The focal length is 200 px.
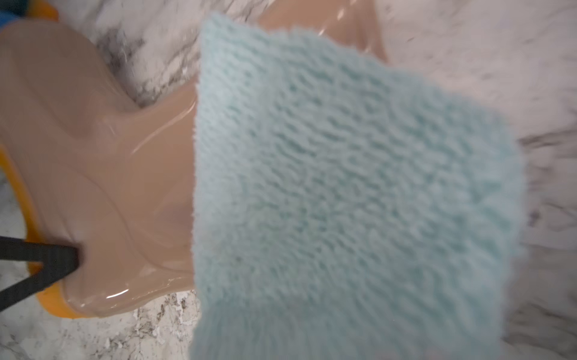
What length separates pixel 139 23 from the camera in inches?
8.54

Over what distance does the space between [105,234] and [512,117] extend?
0.822ft

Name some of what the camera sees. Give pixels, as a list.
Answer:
- cloth (343, 202)

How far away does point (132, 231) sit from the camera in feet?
0.442

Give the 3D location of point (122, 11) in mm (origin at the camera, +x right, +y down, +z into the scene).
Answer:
(-191, -180, 232)

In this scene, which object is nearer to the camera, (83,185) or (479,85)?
(479,85)

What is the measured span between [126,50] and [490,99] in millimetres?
319

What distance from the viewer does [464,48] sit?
0.112 meters

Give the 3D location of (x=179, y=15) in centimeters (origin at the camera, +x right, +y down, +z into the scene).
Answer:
(-10.6, -14.8, 19.5)

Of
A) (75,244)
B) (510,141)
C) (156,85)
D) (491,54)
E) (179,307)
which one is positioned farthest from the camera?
(156,85)

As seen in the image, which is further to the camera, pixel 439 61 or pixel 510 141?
pixel 439 61

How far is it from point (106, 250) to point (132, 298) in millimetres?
35

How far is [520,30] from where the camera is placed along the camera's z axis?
0.104 metres

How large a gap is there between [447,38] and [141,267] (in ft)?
0.764

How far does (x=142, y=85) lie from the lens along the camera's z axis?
0.665 feet

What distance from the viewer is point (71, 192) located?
137 millimetres

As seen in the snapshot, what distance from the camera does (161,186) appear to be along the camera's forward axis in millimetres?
134

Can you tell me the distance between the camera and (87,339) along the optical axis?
19.5cm
